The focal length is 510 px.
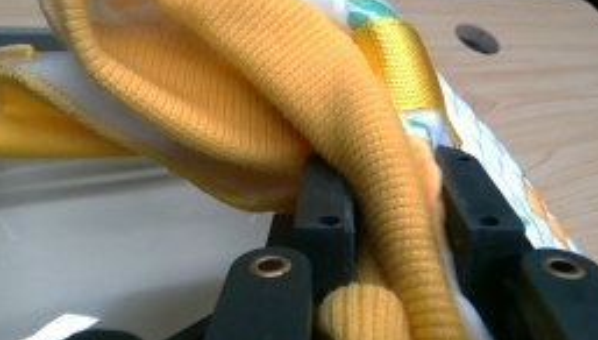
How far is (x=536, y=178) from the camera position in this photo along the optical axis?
38.4 centimetres

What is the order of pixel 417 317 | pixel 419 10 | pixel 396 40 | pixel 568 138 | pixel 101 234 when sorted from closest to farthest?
pixel 417 317 → pixel 396 40 → pixel 101 234 → pixel 568 138 → pixel 419 10

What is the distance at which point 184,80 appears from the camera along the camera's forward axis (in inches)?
3.91

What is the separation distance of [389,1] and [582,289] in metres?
0.48

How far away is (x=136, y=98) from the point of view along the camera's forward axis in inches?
3.73

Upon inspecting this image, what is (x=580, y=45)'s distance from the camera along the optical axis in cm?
54.6

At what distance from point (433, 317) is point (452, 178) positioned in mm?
27

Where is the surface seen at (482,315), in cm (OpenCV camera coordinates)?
(2.8, 2.2, 7.6)

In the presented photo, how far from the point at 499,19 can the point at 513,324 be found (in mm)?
533

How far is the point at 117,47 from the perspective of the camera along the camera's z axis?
0.319 feet

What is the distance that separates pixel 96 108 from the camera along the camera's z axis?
0.10 meters

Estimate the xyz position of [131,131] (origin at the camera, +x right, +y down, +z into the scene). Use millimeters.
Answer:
(-34, -8, 107)

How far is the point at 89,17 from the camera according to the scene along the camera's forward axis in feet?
0.31

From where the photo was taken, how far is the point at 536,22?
1.819ft

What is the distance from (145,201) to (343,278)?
22.4 cm

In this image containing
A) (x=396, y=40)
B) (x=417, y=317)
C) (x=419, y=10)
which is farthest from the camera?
(x=419, y=10)

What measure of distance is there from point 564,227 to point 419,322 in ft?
1.09

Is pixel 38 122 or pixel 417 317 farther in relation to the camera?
pixel 38 122

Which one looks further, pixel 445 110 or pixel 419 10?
pixel 419 10

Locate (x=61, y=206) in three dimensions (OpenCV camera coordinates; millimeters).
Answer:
(-121, 18, 270)

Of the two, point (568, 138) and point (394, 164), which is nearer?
point (394, 164)

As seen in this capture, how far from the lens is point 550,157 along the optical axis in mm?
404
